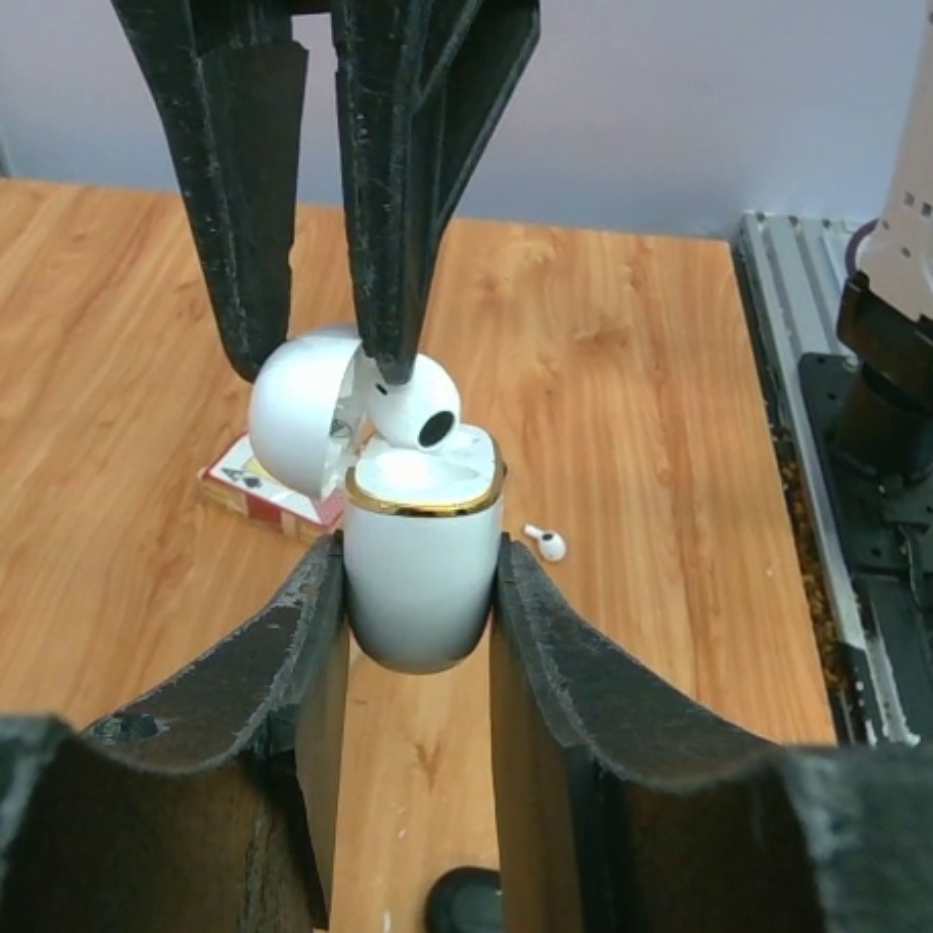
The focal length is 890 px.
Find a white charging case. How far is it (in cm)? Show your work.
Location: (424, 494)
Endpoints: (311, 331), (478, 637)
Size in pixels = √((478 - 311)² + (637 - 331)²) = 349 px
Actual size ≈ 4.9 cm
Distance from the camera = focal length · actual size / size in pixels = 890 · 4.9 / 349 = 12.5 cm
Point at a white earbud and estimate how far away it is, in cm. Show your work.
Location: (418, 410)
Endpoints: (367, 402), (459, 402)
Size in pixels = 459 - 367 = 92 px
Actual size ≈ 1.3 cm
Distance from the camera = focal length · actual size / size in pixels = 890 · 1.3 / 92 = 12.6 cm
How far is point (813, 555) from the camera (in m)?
0.541
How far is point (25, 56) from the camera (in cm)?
79.1
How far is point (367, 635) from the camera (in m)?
0.125
